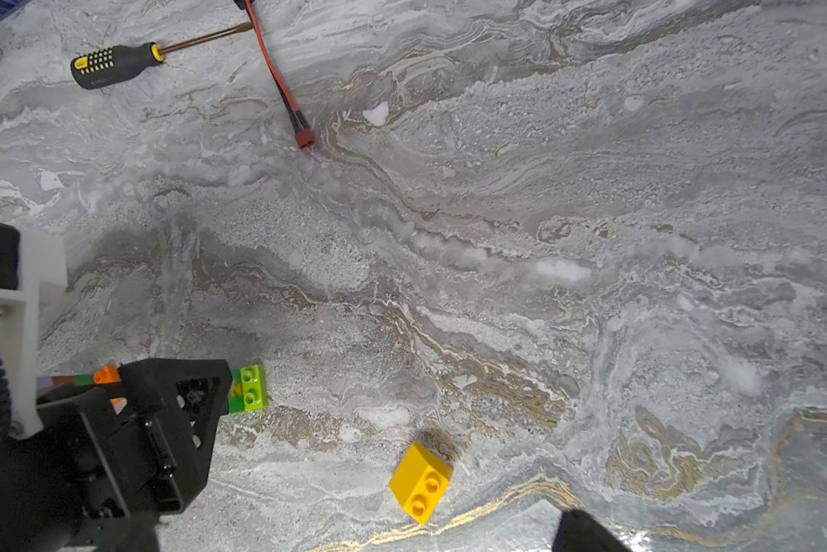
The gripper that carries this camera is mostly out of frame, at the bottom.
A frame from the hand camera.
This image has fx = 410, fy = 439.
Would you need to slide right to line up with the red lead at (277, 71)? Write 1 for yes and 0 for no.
0
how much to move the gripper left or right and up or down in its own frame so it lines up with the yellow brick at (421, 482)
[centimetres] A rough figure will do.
You'd move 4cm to the right and 12cm down.
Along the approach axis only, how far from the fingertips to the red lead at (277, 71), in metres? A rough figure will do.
That'd be 0.35m.
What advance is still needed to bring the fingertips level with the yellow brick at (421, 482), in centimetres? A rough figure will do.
12cm from the fingertips.
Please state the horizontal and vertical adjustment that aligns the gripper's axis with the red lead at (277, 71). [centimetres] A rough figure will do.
You'd move 8cm to the left and 10cm up.
